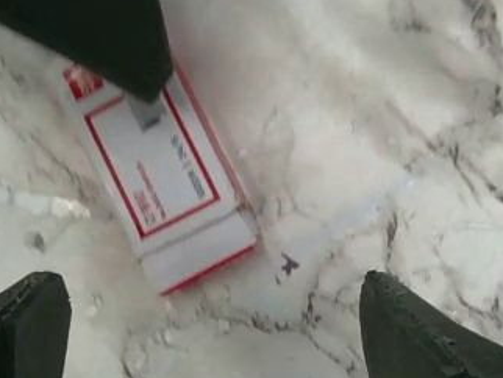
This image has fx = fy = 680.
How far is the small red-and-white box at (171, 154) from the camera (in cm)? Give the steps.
Real size ≈ 3.6 cm
Opposite edges: (106, 186), (213, 134)
Size in the image = √((213 - 106)² + (186 - 134)²) = 119 px
Depth = focal length × real size / size in the image = 680 × 3.6 / 119 = 20.6 cm
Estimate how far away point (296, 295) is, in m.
0.214
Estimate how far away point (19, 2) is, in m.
0.158
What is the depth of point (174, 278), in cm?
20.8
